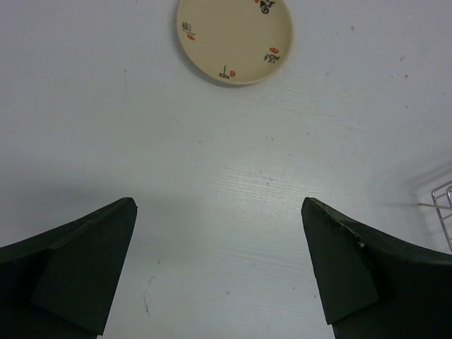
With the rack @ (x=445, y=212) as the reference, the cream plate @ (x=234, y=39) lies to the left in the picture.
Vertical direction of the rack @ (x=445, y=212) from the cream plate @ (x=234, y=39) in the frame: down
